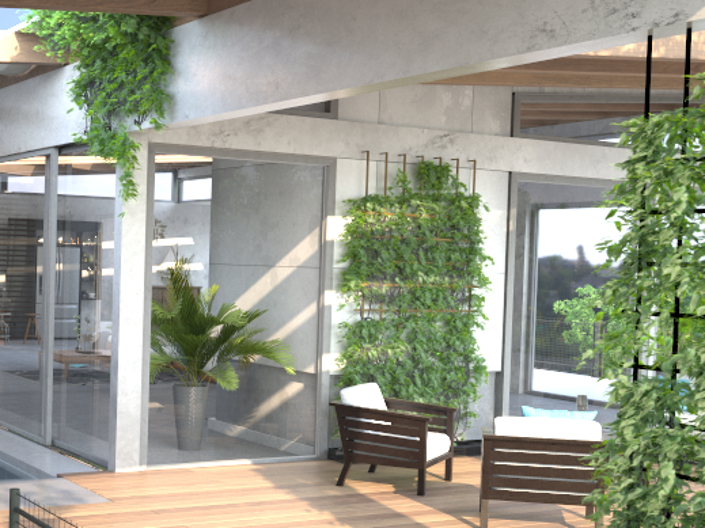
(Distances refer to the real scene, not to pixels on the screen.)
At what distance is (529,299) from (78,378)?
444cm

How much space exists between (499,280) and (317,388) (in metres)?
2.24

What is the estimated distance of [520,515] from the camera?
337 inches

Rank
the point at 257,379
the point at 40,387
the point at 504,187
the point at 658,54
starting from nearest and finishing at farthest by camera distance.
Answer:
1. the point at 658,54
2. the point at 257,379
3. the point at 40,387
4. the point at 504,187

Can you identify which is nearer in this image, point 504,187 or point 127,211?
point 127,211

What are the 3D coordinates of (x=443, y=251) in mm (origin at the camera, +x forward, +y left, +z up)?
(11117, -817, 108)

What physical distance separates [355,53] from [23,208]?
562cm

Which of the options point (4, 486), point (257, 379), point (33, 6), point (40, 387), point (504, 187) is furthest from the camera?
point (504, 187)

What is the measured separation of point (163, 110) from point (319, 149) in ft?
6.88

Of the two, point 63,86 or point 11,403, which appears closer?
point 63,86

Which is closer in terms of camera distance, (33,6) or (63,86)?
(33,6)

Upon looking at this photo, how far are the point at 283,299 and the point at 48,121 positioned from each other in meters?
2.76

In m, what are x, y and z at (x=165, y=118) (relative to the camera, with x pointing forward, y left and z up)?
(8.61, 1.35, 1.05)

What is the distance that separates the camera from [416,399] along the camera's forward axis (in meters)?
10.8

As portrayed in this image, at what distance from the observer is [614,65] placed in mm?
10491

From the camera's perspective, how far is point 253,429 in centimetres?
1020

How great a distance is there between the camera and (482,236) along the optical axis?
1157 cm

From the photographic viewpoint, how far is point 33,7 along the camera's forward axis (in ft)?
25.3

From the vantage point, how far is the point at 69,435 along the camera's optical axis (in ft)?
34.5

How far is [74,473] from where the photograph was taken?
9.31 m

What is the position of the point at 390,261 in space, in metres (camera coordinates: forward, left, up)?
(10.72, -0.33, 0.02)

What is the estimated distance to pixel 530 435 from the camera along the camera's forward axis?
7.90m

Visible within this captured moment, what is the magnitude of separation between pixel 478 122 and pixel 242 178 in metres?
2.59
